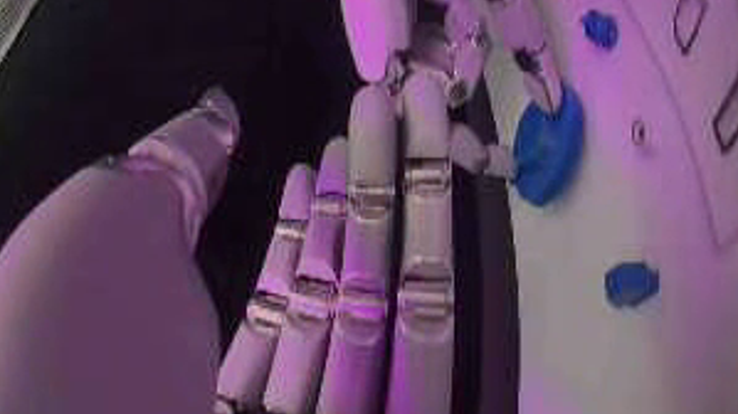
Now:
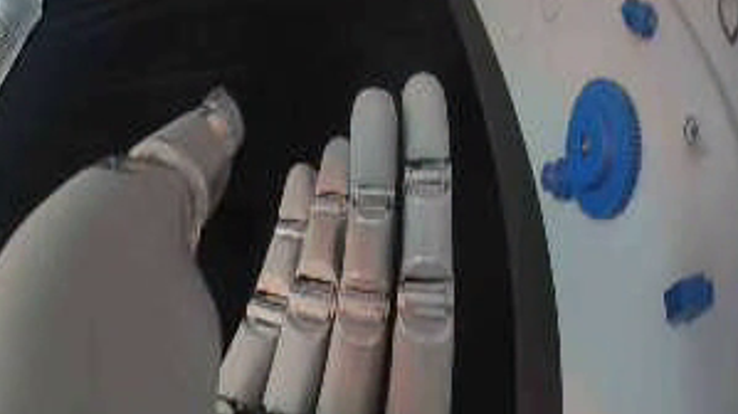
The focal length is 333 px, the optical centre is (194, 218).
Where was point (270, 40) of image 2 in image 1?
[271, 28]
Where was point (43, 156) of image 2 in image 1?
[44, 129]
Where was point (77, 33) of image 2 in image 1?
[82, 9]
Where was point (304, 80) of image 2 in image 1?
[303, 68]
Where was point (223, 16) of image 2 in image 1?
[226, 0]
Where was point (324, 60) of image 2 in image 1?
[323, 51]
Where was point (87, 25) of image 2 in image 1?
[92, 2]
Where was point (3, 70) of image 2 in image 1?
[6, 42]
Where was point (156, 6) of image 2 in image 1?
out of view
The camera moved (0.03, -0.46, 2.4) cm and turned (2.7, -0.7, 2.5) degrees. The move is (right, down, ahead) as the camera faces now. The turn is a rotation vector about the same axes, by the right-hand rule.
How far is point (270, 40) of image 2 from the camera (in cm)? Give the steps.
Match in image 1: (271, 28)
Lens distortion: too large to triangulate
Estimated depth ≈ 76.6 cm
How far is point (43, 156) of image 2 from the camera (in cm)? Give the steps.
Match in image 1: (44, 129)
Lens distortion: too large to triangulate
Estimated depth ≈ 99.1 cm
